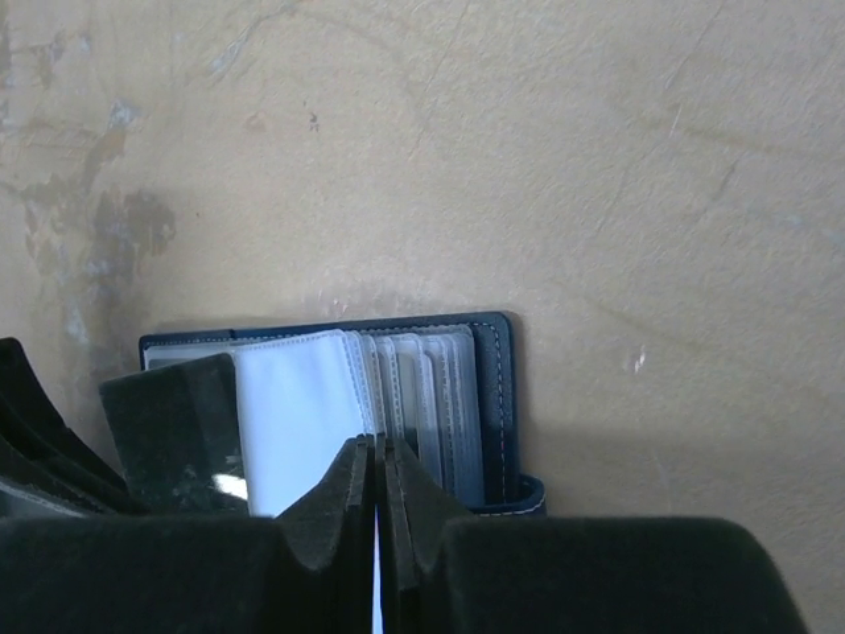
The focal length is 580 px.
1. Is the white page @ <291, 410> less than 60 mm from the gripper's fingertips? (yes/no)
yes
2. Please find the distance between the holder @ <497, 396> and the gripper's fingertips. Report lengths in millimeters. A rough figure will do. Just the number.
37
